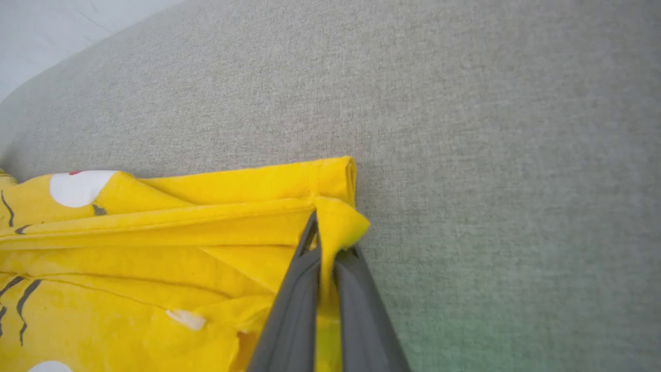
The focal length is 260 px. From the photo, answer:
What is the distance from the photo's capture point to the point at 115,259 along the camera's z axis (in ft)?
0.465

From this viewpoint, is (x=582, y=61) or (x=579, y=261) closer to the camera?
(x=579, y=261)

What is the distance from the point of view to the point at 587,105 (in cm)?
10.2

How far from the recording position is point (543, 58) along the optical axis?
4.50 inches

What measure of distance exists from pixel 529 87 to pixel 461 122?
0.034m

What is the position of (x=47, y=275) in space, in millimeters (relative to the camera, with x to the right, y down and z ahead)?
(-185, 59, 156)

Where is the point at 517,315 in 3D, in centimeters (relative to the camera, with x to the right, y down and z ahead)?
(6.7, 4.6, 8.7)

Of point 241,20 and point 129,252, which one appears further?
point 241,20

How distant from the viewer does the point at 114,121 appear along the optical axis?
20.5 centimetres

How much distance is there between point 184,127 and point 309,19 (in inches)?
4.65

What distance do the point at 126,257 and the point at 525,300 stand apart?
192 mm

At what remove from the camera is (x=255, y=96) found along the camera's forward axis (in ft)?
0.550

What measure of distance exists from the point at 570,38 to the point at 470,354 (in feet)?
0.474

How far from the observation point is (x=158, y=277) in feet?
0.436

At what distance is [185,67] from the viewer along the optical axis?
0.207 meters

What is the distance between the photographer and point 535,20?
121 millimetres

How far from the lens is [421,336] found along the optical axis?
0.095 m

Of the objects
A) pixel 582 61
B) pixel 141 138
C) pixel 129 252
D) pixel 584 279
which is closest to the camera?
pixel 584 279

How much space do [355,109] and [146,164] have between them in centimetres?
14.7

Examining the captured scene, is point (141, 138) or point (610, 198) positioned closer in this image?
point (610, 198)

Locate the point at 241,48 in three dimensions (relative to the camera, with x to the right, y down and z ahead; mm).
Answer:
(-68, -105, 194)

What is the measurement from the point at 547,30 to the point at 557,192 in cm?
8.2

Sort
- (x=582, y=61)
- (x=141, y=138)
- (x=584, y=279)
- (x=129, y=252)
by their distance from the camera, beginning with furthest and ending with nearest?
(x=141, y=138) → (x=129, y=252) → (x=582, y=61) → (x=584, y=279)
